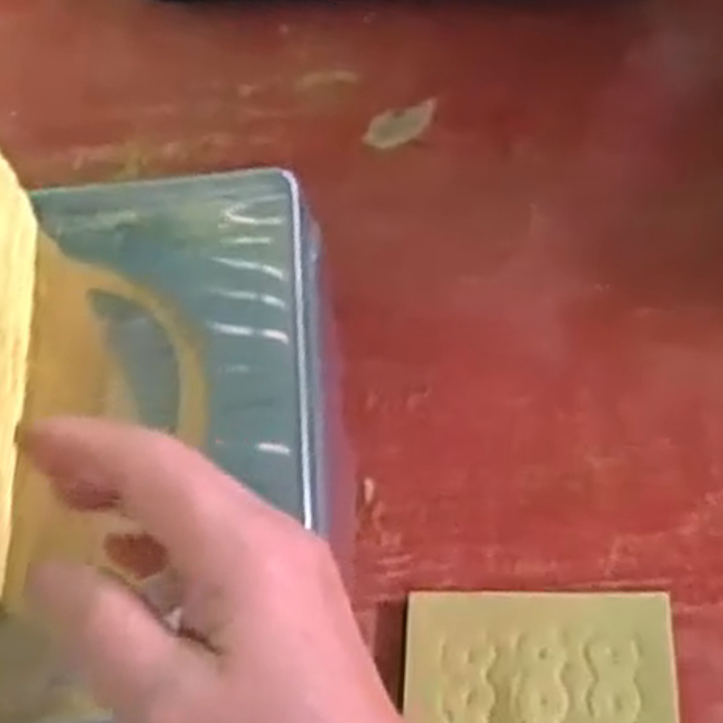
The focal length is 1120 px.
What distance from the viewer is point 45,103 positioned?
68.2cm

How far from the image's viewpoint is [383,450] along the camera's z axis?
1.841 ft

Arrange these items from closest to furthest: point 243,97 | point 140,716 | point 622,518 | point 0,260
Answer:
1. point 140,716
2. point 0,260
3. point 622,518
4. point 243,97

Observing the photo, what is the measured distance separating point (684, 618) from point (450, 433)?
139 mm

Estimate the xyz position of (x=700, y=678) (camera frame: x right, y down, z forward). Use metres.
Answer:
(0.150, 0.139, 0.500)

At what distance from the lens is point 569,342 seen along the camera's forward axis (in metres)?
0.58

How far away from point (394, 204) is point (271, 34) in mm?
153

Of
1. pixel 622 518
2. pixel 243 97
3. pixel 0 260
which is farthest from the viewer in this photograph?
pixel 243 97

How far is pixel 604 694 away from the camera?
19.36 inches

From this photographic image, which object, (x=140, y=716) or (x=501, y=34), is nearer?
(x=140, y=716)

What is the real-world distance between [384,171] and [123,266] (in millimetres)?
187

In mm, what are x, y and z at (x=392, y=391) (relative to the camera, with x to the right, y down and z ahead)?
(17, 14, 568)

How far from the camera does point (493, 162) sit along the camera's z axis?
2.070 ft

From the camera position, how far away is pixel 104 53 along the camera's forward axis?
0.70 meters

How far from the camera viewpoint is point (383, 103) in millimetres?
656

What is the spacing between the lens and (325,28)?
684 mm

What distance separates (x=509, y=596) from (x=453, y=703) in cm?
5.1

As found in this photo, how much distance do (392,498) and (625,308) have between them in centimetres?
15.8

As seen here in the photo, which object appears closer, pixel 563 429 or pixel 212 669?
pixel 212 669

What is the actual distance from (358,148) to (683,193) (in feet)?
0.62

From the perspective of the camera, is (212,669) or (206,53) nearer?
(212,669)

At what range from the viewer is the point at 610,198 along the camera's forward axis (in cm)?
62.1

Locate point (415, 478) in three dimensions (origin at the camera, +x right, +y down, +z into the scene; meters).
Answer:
(0.028, 0.055, 0.553)
